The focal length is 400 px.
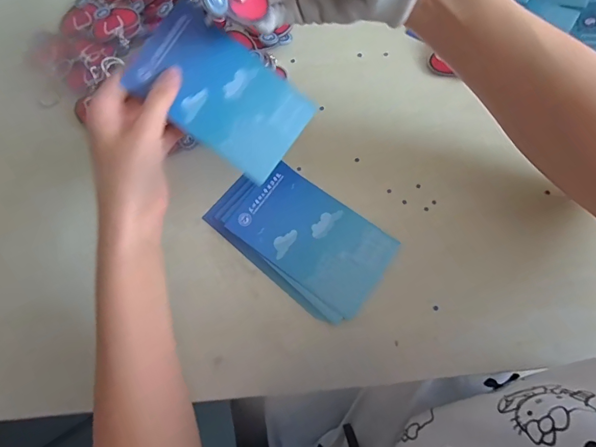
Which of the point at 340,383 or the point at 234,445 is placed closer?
the point at 340,383

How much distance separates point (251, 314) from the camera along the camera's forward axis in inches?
13.43

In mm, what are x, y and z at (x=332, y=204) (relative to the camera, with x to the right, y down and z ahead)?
(29, -18, 358)

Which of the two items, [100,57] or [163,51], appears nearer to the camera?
[163,51]

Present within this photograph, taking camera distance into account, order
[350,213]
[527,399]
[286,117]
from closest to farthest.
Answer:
[527,399] < [286,117] < [350,213]

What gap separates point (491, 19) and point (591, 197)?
0.15 m

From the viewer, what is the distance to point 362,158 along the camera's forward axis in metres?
0.38

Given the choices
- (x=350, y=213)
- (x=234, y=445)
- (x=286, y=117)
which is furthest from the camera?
(x=234, y=445)

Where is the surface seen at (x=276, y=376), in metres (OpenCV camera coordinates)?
(-0.019, 0.121, 0.325)

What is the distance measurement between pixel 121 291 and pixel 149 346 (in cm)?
4.4

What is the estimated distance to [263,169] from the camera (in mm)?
324

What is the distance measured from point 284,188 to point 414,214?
118 mm

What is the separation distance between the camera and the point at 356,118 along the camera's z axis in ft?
1.27

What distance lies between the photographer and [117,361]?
25.1cm

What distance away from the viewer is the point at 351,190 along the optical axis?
0.36 m

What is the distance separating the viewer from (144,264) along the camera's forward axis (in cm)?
26.4

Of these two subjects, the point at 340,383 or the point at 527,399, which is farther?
the point at 340,383

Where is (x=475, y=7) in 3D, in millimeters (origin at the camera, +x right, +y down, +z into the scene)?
(118, -146, 266)

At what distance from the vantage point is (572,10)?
38.6 cm

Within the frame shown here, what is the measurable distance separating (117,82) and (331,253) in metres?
0.22

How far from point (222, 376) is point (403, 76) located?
324 millimetres

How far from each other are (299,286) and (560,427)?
18.5 centimetres

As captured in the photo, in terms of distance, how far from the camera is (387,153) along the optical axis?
0.38 metres
